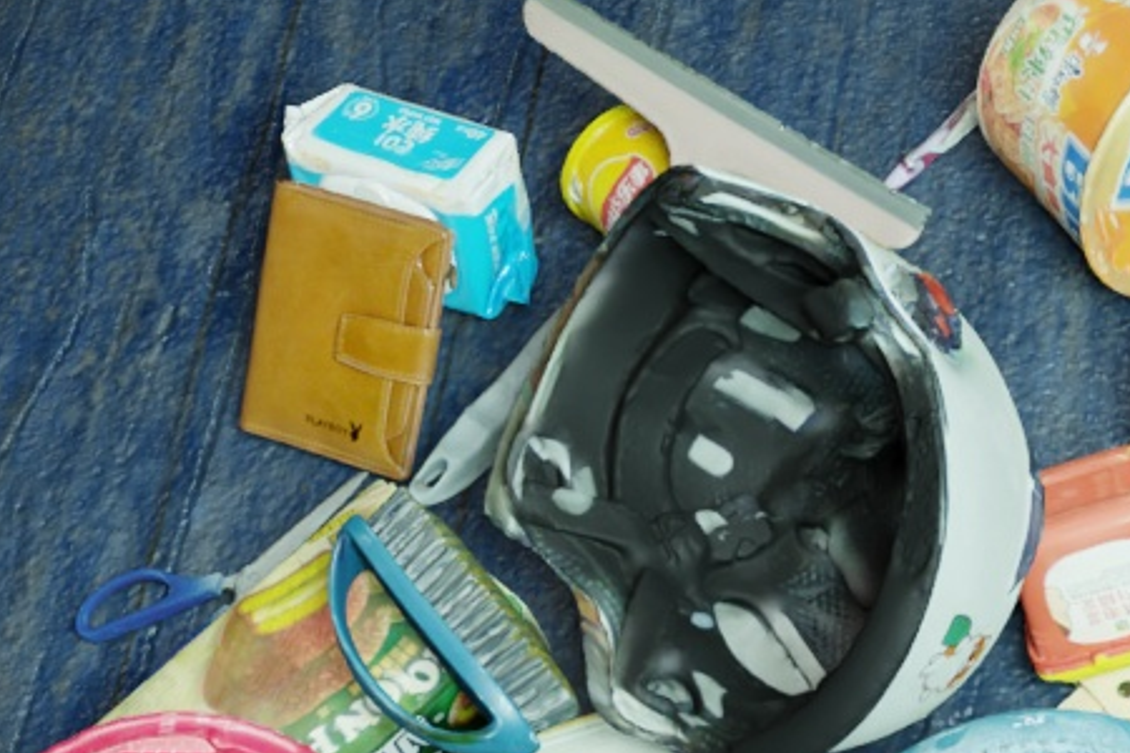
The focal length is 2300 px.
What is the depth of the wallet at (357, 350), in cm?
115.8
